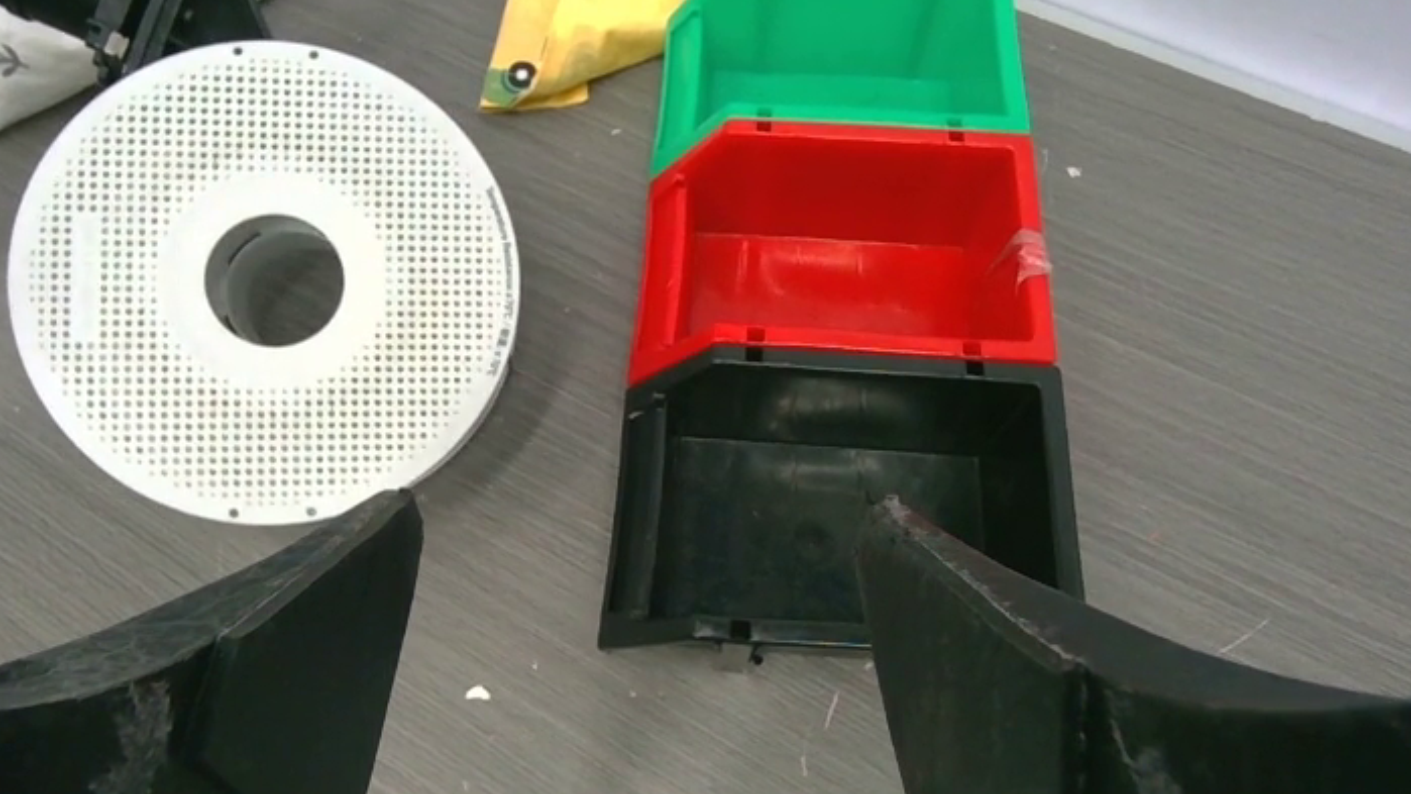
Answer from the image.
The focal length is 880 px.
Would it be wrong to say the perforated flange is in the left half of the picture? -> no
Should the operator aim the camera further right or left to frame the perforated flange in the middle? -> left
